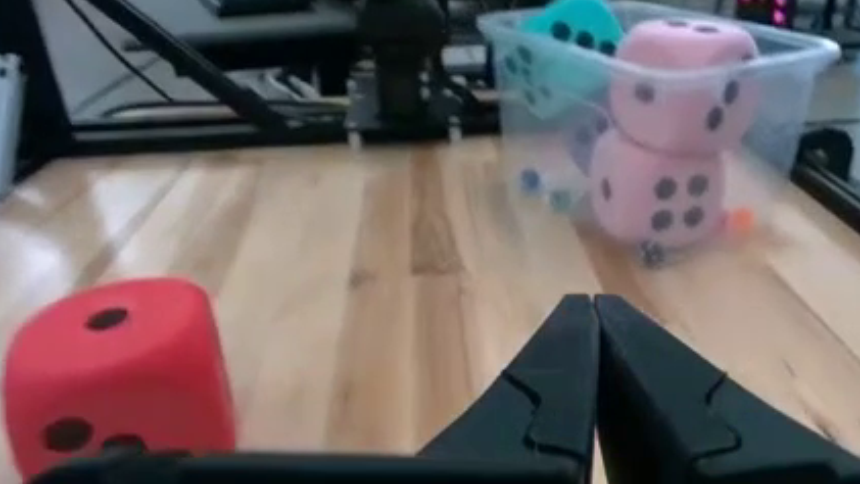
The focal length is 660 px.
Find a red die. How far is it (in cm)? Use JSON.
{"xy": [113, 374], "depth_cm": 26.6}
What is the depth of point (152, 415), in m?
0.28
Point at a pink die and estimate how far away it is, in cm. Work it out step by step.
Location: (654, 190)
Opposite edges: (591, 178), (722, 211)
Size in pixels = sqrt((722 - 591)**2 + (211 - 178)**2) = 135 px
Real size ~ 10.2 cm
Distance = focal length * real size / size in pixels = 660 * 10.2 / 135 = 49.9 cm
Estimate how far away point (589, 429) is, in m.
0.07
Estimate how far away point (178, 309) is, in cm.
30.1
